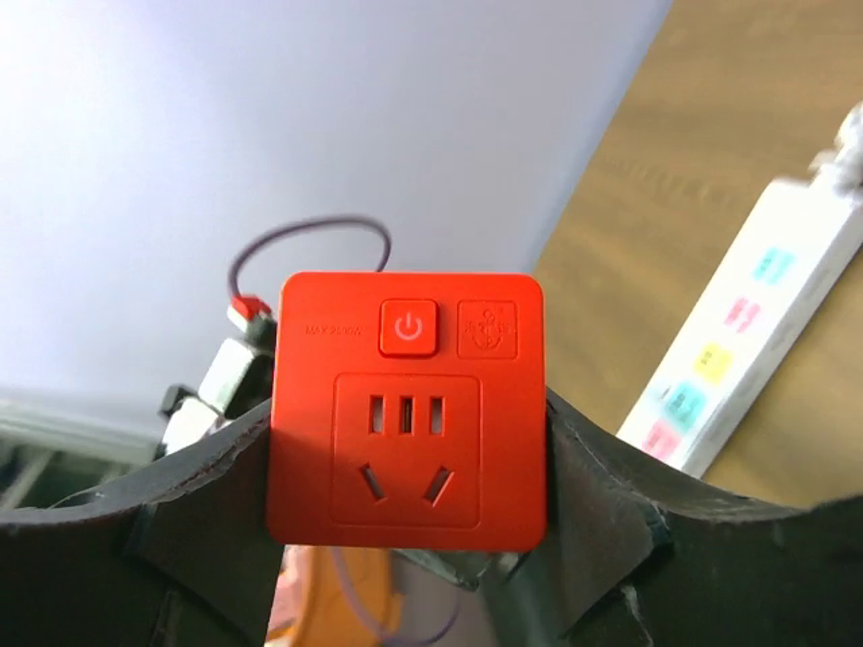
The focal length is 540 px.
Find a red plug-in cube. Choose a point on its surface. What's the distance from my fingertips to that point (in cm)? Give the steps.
Where the fingertips would meet: pixel (415, 396), depth: about 14.9 cm
Red plug-in cube: pixel (409, 434), depth: about 11.1 cm
Forward = object depth - fingertip depth = 11.1 - 14.9 = -3.8 cm
Right of the fingertips: about 0.0 cm
Down from the fingertips: about 0.3 cm
Total distance = sqrt(forward^2 + right^2 + down^2) = sqrt((-3.8)^2 + 0.0^2 + 0.3^2) = 3.8 cm
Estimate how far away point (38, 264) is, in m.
0.735
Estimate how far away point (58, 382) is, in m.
0.823
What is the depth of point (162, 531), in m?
0.071
